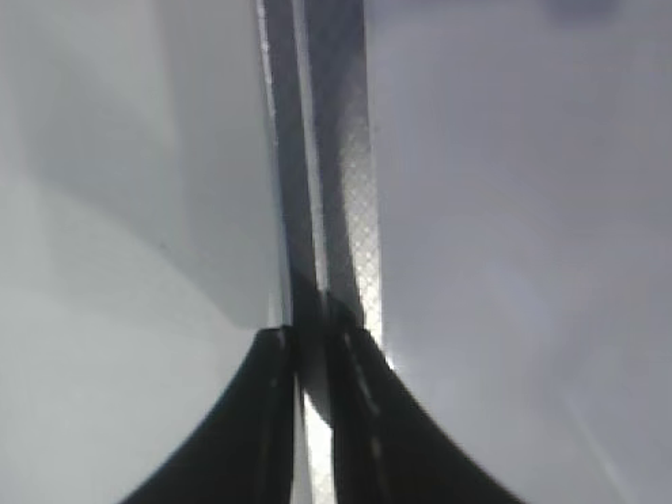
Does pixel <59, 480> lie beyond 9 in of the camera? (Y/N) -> N.
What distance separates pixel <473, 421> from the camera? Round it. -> The depth is 18 cm.
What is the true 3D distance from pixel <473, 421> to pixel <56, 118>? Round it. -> My estimate is 12 cm.
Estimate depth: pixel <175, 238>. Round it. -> It's 14 cm away.
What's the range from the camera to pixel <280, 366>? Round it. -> Pixel <280, 366> sits about 10 cm away.
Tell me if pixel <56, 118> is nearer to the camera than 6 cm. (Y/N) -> N.
